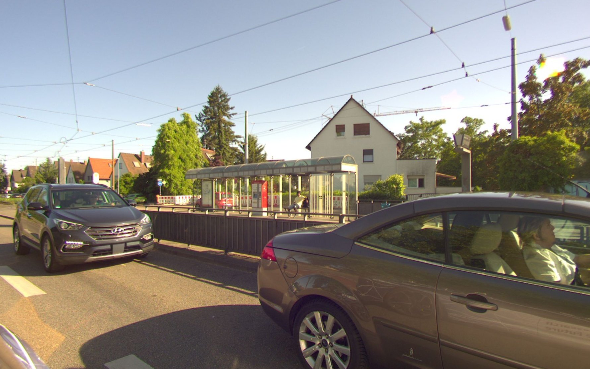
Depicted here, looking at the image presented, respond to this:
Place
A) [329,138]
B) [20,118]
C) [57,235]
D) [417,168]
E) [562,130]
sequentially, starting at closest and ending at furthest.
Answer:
[57,235]
[20,118]
[562,130]
[417,168]
[329,138]

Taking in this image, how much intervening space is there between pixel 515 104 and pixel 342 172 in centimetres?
1213

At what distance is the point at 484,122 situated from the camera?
42.4 meters

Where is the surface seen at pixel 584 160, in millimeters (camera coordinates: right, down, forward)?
(18603, -1536, 21804)

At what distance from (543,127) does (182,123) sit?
4285 centimetres

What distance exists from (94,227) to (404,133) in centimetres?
5808

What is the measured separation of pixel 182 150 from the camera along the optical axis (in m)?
46.8

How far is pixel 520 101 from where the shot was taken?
78.2 feet

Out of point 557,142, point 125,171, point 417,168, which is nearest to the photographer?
point 557,142

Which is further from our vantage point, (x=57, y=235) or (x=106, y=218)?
(x=106, y=218)

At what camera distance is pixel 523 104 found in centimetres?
2346

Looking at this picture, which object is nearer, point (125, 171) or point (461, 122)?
point (461, 122)

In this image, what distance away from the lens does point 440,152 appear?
58911mm

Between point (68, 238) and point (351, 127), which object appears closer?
point (68, 238)

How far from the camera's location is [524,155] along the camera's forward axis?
1933 cm

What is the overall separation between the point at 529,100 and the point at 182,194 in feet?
128

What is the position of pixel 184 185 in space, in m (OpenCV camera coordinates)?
(-15.30, 0.15, 45.69)

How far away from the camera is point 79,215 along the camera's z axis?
249 inches

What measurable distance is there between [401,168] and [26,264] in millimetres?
32895

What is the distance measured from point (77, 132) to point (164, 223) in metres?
15.8

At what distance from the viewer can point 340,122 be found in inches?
1449

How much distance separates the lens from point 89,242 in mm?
6110

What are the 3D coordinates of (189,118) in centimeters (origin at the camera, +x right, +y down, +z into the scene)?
(-1588, -966, 4948)
